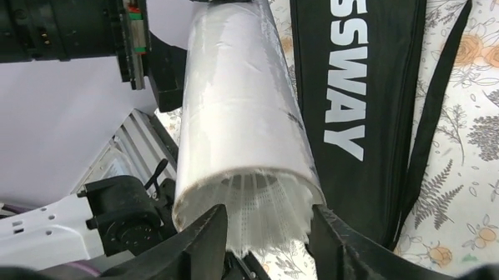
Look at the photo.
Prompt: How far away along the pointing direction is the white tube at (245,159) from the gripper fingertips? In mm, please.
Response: It's 6mm.

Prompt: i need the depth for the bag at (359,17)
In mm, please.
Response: 420mm.

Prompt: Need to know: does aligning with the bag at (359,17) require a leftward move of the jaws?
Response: no

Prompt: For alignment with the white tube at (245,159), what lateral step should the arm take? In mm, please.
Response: 8mm left or so.

